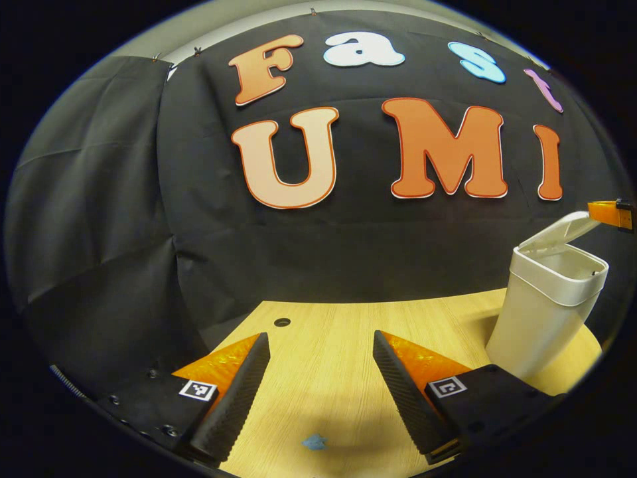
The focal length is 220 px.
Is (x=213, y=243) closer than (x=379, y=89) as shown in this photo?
No

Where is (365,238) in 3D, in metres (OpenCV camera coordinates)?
(0.143, -0.001, 0.637)

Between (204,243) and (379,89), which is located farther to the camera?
(204,243)

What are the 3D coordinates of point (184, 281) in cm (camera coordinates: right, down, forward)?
(-54.7, 19.3, 73.1)

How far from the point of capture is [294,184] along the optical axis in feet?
2.053

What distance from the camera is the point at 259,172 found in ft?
2.105

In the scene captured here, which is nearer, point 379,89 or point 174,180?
point 379,89

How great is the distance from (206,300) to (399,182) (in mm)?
875

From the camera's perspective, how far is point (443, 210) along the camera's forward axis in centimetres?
52.4

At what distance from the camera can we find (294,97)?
522 millimetres

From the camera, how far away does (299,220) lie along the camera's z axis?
0.671 metres

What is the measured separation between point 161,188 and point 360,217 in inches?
30.88

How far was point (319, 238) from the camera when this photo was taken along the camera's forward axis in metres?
0.675

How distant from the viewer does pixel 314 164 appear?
0.586 metres

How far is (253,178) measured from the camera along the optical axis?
2.149 ft

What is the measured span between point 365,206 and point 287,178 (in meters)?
0.258

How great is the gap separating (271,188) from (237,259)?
0.353 metres
